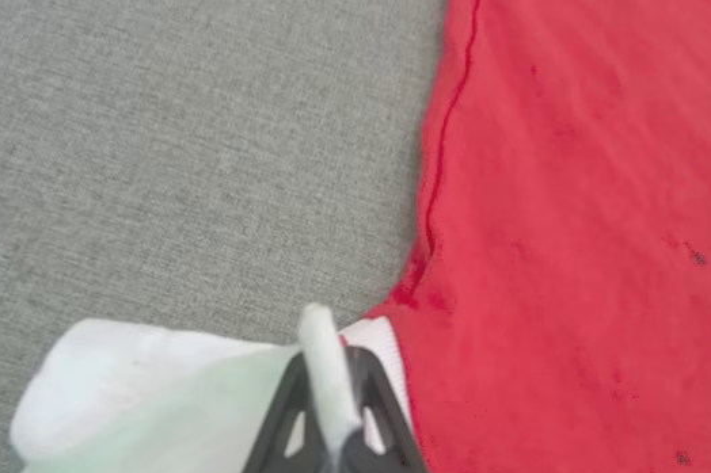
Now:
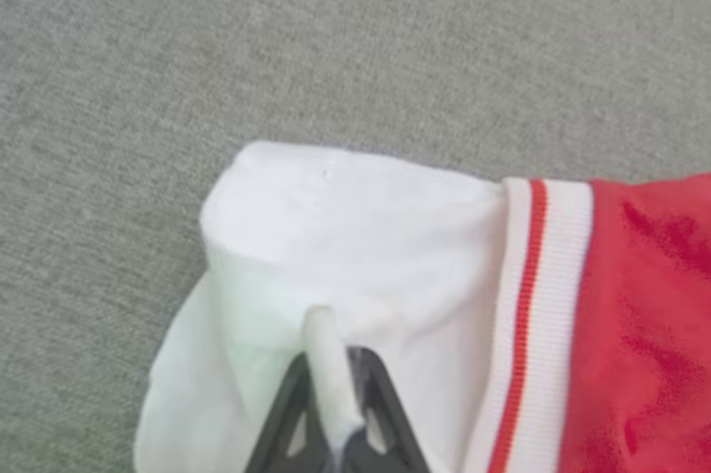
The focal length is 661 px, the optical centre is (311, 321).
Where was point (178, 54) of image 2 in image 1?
[156, 204]
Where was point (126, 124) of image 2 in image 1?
[112, 273]
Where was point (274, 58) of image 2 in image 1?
[242, 201]
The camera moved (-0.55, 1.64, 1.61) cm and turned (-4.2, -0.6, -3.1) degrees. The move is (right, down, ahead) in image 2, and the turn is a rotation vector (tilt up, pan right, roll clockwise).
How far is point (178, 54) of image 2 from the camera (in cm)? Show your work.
In image 1: (156, 204)
Lens distortion: small
Without the rotation = (156, 204) rotated by (4.2, 0.6, 3.1) degrees = (169, 145)
Parallax in y = 145 − 54 = 91 px
Pixels from centre = 145 − 321 = -176 px
Depth = (focal length × move down − pixels from centre × move ahead) / parallax = (661 × 1.64 − (-176) × 1.61) / 91 = (1084.04 − (-283.36)) / 91 = 1367.4 / 91 = 15.0 cm
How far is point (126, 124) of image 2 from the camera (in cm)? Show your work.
In image 1: (112, 273)
Lens distortion: small
Without the rotation = (112, 273) rotated by (4.2, 0.6, 3.1) degrees = (122, 214)
Parallax in y = 214 − 124 = 90 px
Pixels from centre = 214 − 321 = -107 px
Depth = (focal length × move down − pixels from centre × move ahead) / parallax = (661 × 1.64 − (-107) × 1.61) / 90 = (1084.04 − (-172.27)) / 90 = 1256.31 / 90 = 14.0 cm
